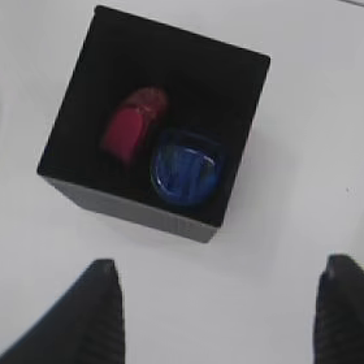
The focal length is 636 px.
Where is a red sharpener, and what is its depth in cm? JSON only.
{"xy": [131, 126], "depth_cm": 28.3}
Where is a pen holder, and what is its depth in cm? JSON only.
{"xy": [85, 69], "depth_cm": 24.3}
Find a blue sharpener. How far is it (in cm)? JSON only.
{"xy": [186, 169], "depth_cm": 31.5}
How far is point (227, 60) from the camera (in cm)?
24.9
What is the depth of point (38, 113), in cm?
34.0
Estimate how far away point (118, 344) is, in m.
0.110
